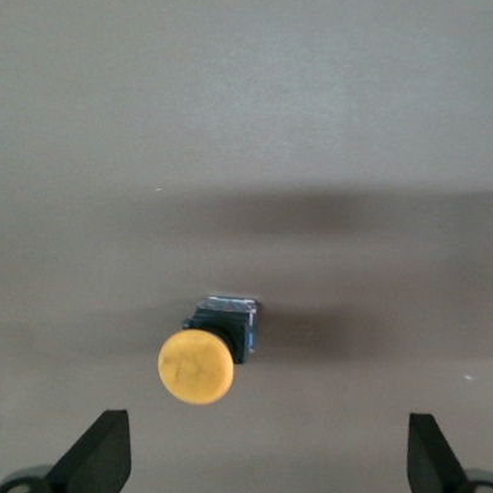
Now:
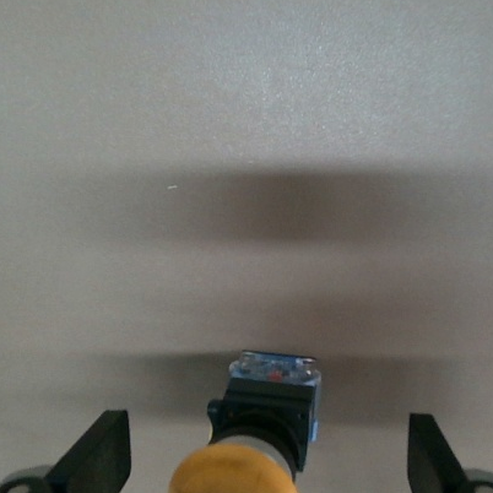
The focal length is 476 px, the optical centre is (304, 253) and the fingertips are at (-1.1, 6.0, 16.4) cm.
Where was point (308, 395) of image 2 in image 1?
[245, 317]
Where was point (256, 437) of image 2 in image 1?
[209, 331]
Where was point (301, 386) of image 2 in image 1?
[242, 313]
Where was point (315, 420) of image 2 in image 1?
[250, 332]
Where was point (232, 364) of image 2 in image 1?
[199, 302]
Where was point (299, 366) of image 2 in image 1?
[244, 304]
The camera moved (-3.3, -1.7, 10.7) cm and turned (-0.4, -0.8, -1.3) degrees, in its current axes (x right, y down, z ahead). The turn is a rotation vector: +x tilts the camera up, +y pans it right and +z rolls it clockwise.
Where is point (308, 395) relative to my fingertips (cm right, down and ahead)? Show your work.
Match in image 1: (245, 317)
Lens distortion: small
Without the rotation = (245, 317) rotated by (0.4, 0.8, 1.3) degrees = (250, 312)
Parallax in y = 312 - 395 = -83 px
Pixels from centre = 312 - 253 = 59 px
Depth = (focal length · move down - pixels from centre · move ahead) / parallax = (476 · (-1.7) - 59 · 10.7) / (-83) = (-809.2 - 631.3) / (-83) = -1440.5 / (-83) = 17.4 cm
Right of the camera = (x - centre x) · depth / focal length = (308 - 304) · 17.4 / 476 = 0.1 cm
Down from the camera = (y - centre y) · depth / focal length = (395 - 253) · 17.4 / 476 = 5.2 cm
From the fingertips = (right, down, depth) - fingertips = (0.1, 5.2, 17.4) - (-1.1, 6.0, 16.4) = (1.2, -0.8, 1.0) cm
Is that point where the fingertips would close? maybe
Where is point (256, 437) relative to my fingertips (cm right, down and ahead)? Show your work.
Match in image 1: (209, 331)
Lens distortion: small
Without the rotation = (209, 331) rotated by (0.4, 0.8, 1.3) degrees = (214, 325)
Parallax in y = 325 - 437 = -112 px
Pixels from centre = 325 - 253 = 72 px
Depth = (focal length · move down - pixels from centre · move ahead) / parallax = (476 · (-1.7) - 72 · 10.7) / (-112) = (-809.2 - 770.4) / (-112) = -1579.6 / (-112) = 14.1 cm
Right of the camera = (x - centre x) · depth / focal length = (256 - 304) · 14.1 / 476 = -1.4 cm
Down from the camera = (y - centre y) · depth / focal length = (437 - 253) · 14.1 / 476 = 5.5 cm
From the fingertips = (right, down, depth) - fingertips = (-1.4, 5.5, 14.1) - (-1.1, 6.0, 16.4) = (-0.3, -0.5, -2.3) cm
Is that point where the fingertips would close? yes
